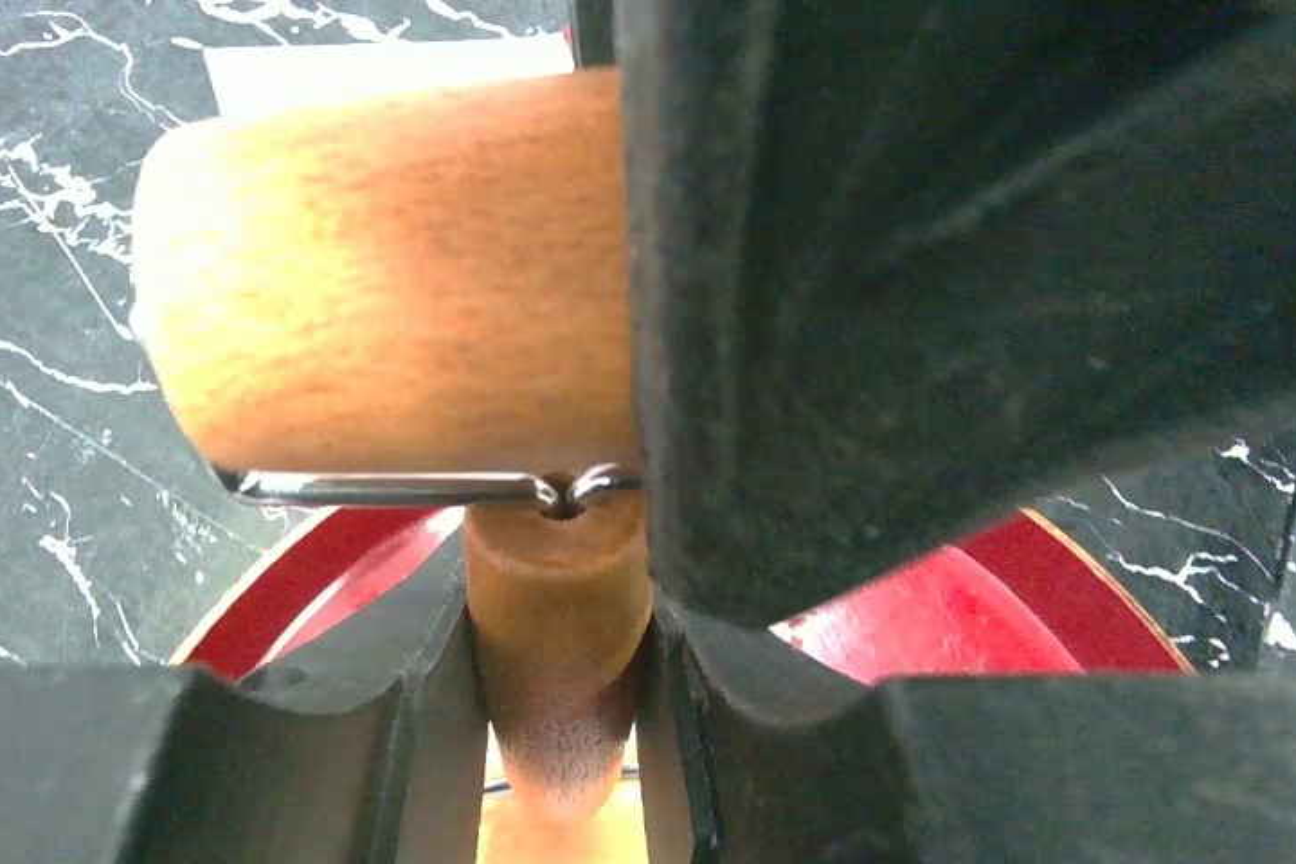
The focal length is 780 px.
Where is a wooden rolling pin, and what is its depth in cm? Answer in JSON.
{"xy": [382, 265], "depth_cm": 5.1}
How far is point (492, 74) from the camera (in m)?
0.285
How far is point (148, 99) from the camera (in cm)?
26.4
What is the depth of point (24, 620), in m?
0.203
